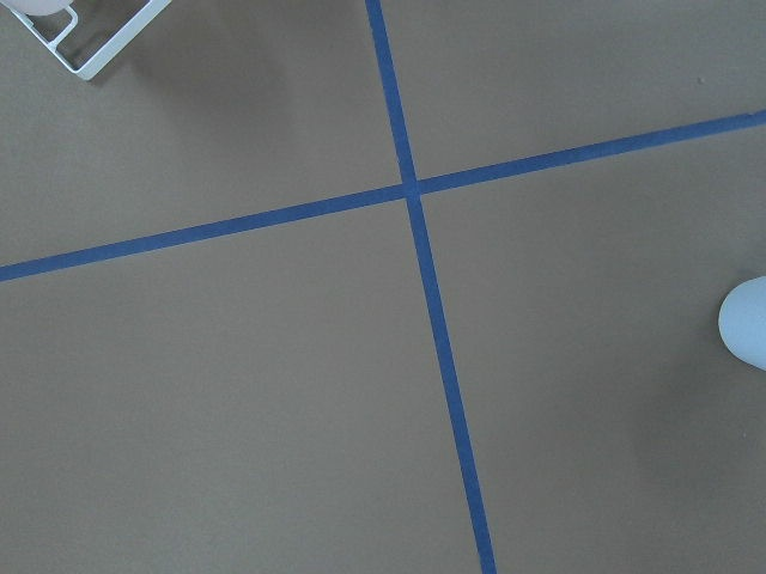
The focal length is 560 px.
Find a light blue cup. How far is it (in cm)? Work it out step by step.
Pixel: (743, 324)
Endpoints: (741, 284), (741, 360)
Size in the image = 360 - 284 = 76 px
Physical size ≈ 5.0 cm
Distance from the camera = focal length * physical size / size in the image = 560 * 5.0 / 76 = 36.8 cm
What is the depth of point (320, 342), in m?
0.379
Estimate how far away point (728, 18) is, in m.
0.373
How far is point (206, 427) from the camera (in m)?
0.381
